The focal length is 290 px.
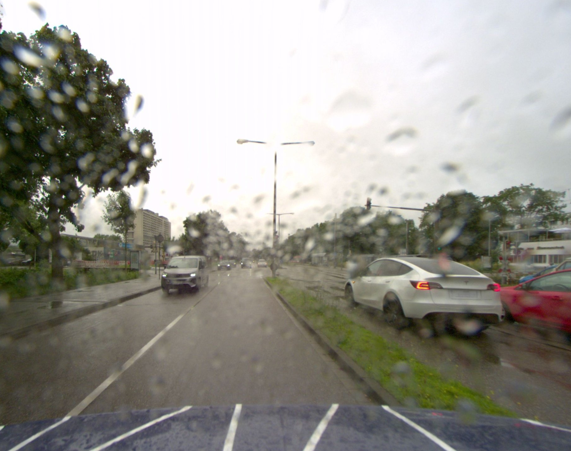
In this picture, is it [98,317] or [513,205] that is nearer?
[98,317]

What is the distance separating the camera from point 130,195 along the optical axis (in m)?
20.8

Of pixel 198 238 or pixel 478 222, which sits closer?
pixel 198 238

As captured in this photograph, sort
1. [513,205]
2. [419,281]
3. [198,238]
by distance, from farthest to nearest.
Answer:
[513,205]
[198,238]
[419,281]

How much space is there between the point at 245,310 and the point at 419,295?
16.3 ft

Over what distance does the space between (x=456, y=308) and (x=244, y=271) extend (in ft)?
106

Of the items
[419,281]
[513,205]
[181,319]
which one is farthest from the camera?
[513,205]

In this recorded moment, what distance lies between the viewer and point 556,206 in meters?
74.7

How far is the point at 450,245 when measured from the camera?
73.9m

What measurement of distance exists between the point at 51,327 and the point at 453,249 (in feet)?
264

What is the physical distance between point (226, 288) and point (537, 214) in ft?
281

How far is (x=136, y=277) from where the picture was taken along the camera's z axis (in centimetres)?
2013

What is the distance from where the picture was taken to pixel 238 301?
11047 mm

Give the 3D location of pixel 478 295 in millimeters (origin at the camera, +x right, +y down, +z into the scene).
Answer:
(3328, 1290, 5620)

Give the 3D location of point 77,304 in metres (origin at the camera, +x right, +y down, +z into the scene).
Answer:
(-7.37, 2.74, 8.74)

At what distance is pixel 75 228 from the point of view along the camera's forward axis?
14.8m

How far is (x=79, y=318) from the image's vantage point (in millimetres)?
7118

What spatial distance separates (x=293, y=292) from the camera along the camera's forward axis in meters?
12.4

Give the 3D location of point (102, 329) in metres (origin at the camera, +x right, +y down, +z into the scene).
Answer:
(-4.54, 2.54, 6.15)

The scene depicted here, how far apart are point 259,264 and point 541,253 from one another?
167 feet

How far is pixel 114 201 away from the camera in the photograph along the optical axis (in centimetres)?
1972

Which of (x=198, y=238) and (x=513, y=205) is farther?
(x=513, y=205)

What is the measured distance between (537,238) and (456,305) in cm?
7670
